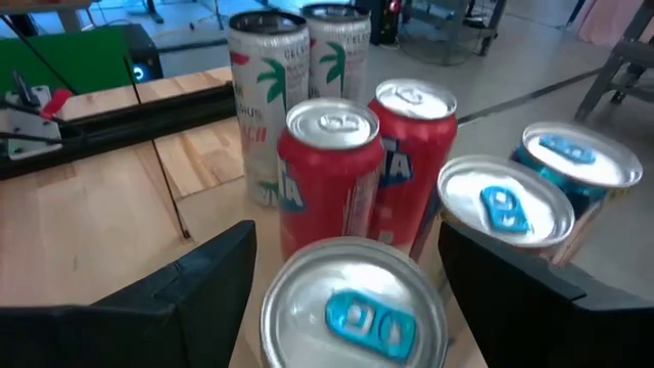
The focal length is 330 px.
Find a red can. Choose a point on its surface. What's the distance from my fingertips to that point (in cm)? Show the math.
Where the fingertips would meet: at (357, 236), depth: about 10.9 cm
Red can: at (330, 148), depth: about 17.6 cm
Ahead = object depth - fingertip depth = 17.6 - 10.9 = 6.7 cm
Right of the fingertips: about -0.8 cm
Down from the fingertips: about -3.5 cm
Total distance = sqrt(ahead^2 + right^2 + down^2) = sqrt(6.7^2 + (-0.8)^2 + (-3.5)^2) = 7.6 cm
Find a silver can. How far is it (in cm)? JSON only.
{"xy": [269, 34], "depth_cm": 21.2}
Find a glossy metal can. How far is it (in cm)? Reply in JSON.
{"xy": [591, 167], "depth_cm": 15.2}
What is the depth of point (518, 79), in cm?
283.2
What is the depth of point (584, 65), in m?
3.138
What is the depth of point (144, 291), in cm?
6.1
